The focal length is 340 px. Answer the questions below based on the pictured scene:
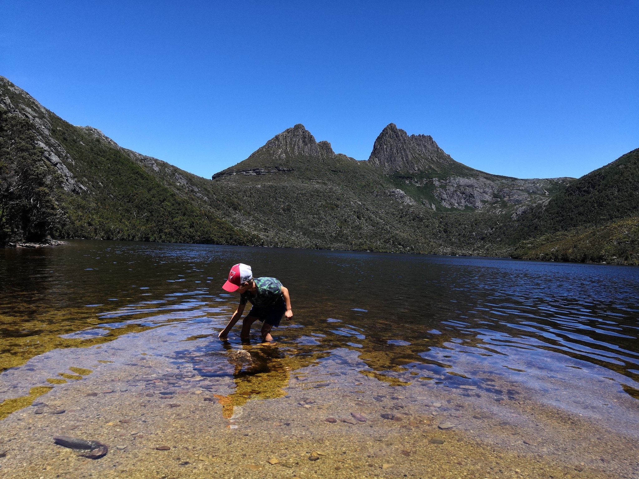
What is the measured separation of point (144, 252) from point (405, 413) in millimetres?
73596

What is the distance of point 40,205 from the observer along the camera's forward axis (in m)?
66.8

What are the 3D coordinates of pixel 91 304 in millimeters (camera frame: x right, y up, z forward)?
(-10245, -2938, 15508)

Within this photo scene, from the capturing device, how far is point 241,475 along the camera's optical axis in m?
4.09

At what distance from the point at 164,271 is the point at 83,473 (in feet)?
110

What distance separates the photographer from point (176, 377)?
7270mm

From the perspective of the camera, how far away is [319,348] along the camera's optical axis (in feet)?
34.3

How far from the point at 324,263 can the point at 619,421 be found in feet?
206

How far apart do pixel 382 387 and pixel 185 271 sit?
109 feet

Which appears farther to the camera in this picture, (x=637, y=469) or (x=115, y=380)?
(x=115, y=380)

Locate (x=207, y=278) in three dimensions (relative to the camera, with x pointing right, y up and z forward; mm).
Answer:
(-10038, -3504, 30875)

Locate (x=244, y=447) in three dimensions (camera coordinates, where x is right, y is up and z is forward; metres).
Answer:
(-1.03, -2.86, 4.74)

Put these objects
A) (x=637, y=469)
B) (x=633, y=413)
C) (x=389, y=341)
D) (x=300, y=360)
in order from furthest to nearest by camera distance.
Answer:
(x=389, y=341) → (x=300, y=360) → (x=633, y=413) → (x=637, y=469)

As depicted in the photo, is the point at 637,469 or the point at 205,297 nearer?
the point at 637,469

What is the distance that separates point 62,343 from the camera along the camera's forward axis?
9312 millimetres

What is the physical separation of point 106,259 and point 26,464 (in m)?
47.3

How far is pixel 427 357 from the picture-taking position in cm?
998

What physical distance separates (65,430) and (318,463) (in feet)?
11.7

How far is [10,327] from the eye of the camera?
34.4 ft

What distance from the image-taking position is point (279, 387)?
714 cm

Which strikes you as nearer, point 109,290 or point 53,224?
point 109,290

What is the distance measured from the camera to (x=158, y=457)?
14.3 ft

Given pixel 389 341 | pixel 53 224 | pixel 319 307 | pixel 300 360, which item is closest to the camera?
pixel 300 360
